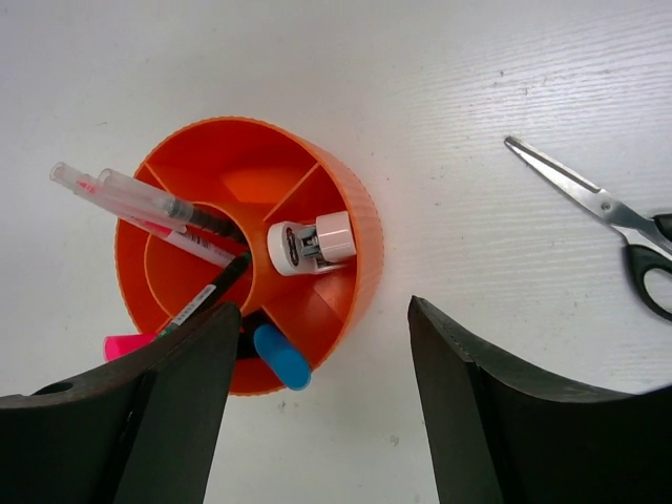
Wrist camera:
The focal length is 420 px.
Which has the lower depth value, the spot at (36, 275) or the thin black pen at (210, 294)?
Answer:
thin black pen at (210, 294)
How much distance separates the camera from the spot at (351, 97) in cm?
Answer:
28.7
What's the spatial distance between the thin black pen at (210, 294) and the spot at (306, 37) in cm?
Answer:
20.0
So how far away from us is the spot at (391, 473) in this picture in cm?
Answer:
30.5
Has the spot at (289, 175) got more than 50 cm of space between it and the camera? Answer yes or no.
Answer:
No
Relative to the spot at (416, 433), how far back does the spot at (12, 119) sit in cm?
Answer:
8.2
